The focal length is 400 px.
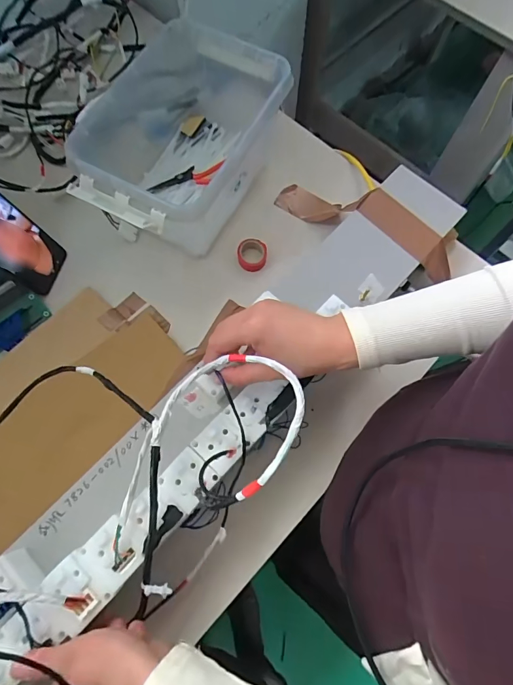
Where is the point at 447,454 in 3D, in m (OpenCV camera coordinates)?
(0.121, 0.070, 0.249)

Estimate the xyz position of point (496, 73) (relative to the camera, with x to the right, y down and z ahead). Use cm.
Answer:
(49.4, -55.2, 81.4)

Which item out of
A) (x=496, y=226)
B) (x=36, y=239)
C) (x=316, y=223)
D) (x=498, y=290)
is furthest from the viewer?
(x=496, y=226)

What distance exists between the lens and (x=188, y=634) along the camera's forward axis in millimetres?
435

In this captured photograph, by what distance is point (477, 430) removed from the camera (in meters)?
0.237

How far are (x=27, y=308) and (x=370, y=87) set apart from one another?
6.354 feet

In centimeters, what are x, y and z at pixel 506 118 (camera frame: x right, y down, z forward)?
(56.1, -50.2, 88.7)

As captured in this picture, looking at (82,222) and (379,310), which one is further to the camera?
(82,222)

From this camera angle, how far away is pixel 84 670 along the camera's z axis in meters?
0.305

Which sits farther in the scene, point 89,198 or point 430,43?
point 430,43

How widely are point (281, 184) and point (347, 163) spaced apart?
0.400ft

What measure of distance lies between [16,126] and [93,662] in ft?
2.433

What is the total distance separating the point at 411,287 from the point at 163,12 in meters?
0.765

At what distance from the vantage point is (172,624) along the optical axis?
1.440 ft

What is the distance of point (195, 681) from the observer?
0.300 metres

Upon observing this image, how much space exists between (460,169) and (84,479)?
1107 mm

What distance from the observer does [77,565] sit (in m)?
0.359

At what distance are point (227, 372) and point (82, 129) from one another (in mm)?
371

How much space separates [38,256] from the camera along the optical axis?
1.786 feet

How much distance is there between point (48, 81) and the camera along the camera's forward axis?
693 millimetres

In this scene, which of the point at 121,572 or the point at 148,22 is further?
the point at 148,22

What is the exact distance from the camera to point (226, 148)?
0.644 metres

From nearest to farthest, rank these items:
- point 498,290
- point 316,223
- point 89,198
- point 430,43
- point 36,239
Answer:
point 498,290 < point 89,198 < point 36,239 < point 316,223 < point 430,43
